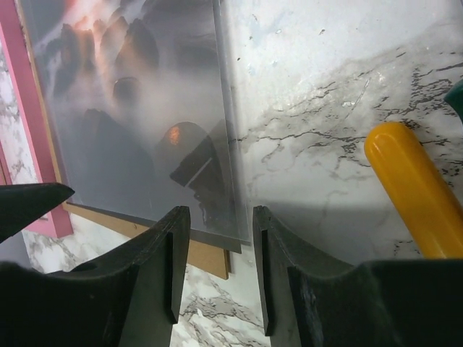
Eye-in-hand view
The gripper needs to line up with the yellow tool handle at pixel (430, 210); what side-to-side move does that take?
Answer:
6.9 cm to the right, approximately.
